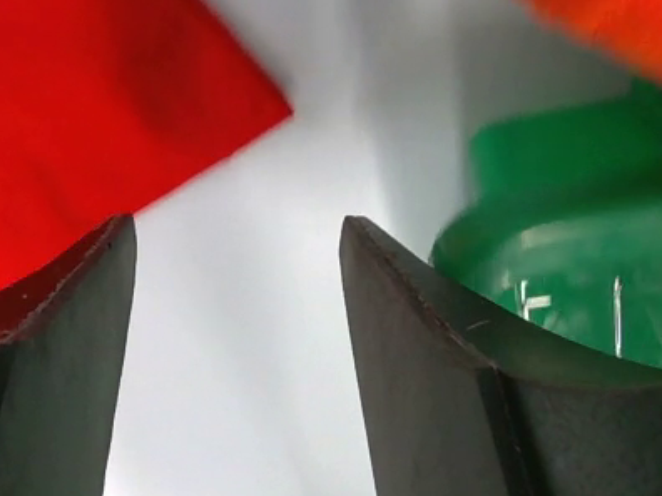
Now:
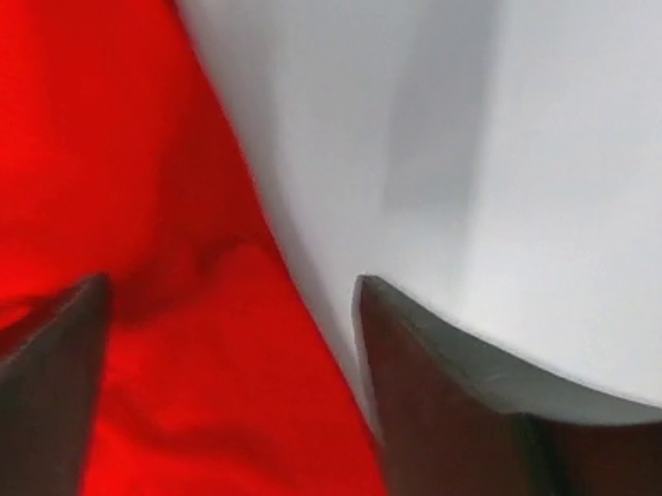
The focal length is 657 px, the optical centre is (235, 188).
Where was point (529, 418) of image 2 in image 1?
on the gripper
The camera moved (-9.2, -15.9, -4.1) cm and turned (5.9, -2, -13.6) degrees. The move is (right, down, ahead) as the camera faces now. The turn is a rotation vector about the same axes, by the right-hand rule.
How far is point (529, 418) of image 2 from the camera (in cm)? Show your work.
Match in image 1: it moves with the camera, so can't triangulate
Depth by eye ≈ 6.3 cm
